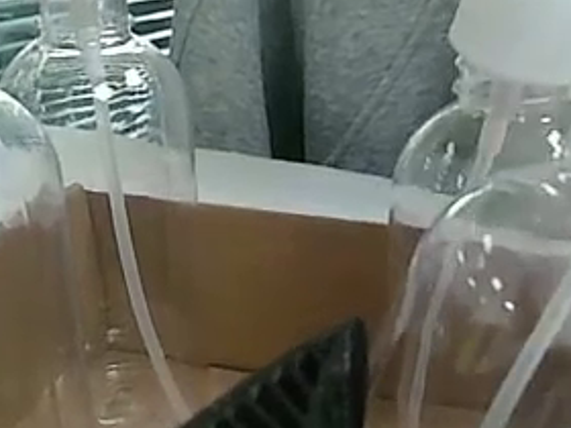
| camera range gap the spot at (217, 131) over the spot at (290, 174) (millimeters) | 70 |
| farther target (the spot at (310, 149), the spot at (251, 184)) | spot at (310, 149) |
| the spot at (117, 72) depth estimate (millimeters) | 210 |
| the spot at (260, 64) distance from lens (millimeters) | 481 |
| the spot at (282, 37) z-depth (millimeters) | 483 |
| 3D distance between the spot at (282, 37) and the spot at (251, 184) (millimeters) | 107 |
| line length the spot at (260, 64) to the spot at (117, 72) (millimeters) | 276 |
